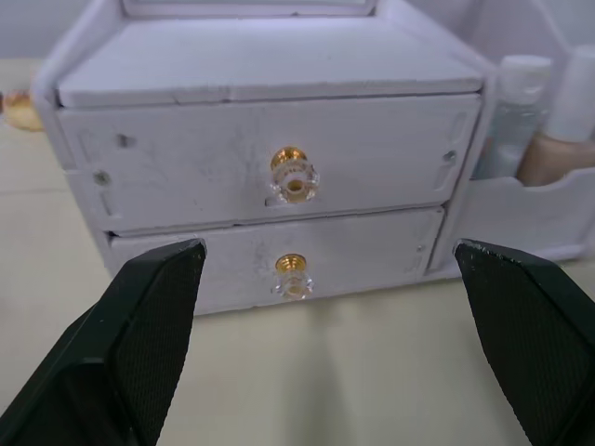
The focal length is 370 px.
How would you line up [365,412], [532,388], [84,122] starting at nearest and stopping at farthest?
[532,388] → [84,122] → [365,412]

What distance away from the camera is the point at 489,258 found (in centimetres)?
8.5

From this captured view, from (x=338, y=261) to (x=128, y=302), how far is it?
5.01 inches

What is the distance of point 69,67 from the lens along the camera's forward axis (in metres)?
0.136

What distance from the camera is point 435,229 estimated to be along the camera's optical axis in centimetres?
17.9

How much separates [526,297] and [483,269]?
0.67 inches

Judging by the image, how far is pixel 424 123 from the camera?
0.142 metres

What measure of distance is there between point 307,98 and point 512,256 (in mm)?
86

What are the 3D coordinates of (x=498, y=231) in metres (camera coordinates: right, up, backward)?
(0.111, -0.007, -0.197)

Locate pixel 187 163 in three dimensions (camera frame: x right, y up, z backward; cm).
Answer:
(-4.0, 2.1, -13.5)

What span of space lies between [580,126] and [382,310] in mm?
146

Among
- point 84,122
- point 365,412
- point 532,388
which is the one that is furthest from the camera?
point 365,412

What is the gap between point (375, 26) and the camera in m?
0.216

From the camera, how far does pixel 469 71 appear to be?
0.146 m

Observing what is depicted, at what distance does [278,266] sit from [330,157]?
0.060 m

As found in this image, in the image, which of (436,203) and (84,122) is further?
(436,203)

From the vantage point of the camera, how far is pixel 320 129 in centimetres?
13.5

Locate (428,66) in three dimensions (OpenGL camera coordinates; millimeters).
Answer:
(56, 64, -151)

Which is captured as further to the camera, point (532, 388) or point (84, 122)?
point (84, 122)

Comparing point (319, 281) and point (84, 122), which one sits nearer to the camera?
point (84, 122)

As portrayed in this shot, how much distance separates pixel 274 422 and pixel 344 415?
1.19 inches

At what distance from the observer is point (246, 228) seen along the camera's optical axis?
0.157m

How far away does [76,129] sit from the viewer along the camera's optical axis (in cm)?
12.2
